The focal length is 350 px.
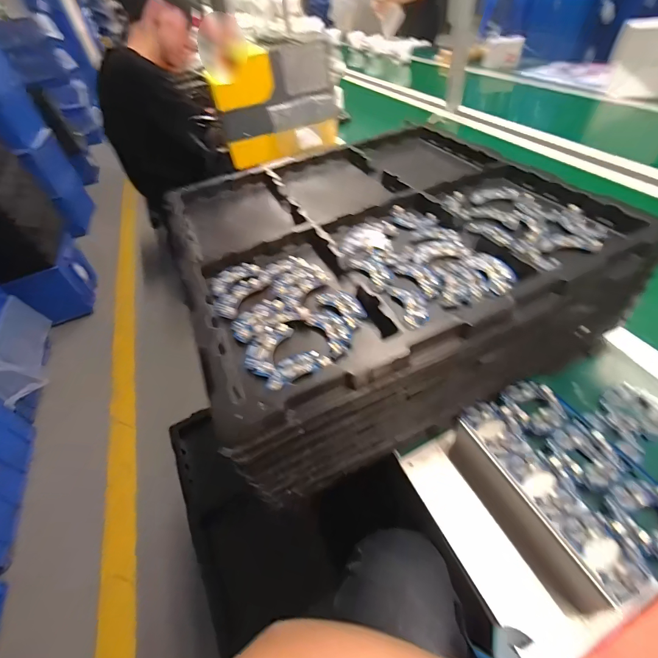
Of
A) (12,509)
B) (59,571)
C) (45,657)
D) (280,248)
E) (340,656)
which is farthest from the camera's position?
(59,571)

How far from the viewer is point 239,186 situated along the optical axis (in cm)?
63.4

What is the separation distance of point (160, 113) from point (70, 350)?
1.270m

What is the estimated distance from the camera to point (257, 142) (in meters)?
0.984

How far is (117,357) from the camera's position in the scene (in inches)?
58.72

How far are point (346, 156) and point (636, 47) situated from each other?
4.326 ft

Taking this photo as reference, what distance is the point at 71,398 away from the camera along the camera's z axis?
1.788 meters

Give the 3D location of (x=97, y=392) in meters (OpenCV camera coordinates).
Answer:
(-1.228, 0.334, 1.890)

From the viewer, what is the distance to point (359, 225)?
0.486 metres

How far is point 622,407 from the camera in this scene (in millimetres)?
410

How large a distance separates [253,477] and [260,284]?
21.8cm

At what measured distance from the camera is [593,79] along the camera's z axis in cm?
138.6

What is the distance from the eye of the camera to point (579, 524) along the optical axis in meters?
0.331

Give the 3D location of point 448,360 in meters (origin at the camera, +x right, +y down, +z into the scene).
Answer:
(0.121, 0.032, 0.345)

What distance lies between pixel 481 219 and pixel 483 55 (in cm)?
190.9

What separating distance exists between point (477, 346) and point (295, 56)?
951 millimetres

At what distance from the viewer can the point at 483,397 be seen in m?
0.437

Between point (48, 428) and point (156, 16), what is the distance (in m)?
1.788

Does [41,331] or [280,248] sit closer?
[280,248]

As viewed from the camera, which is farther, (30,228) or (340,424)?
(30,228)

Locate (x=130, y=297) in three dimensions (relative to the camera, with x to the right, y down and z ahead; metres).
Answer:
(-1.024, -0.164, 1.828)

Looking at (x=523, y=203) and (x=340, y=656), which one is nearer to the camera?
(x=340, y=656)

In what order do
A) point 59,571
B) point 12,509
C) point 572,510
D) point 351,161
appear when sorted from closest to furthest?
1. point 572,510
2. point 351,161
3. point 12,509
4. point 59,571
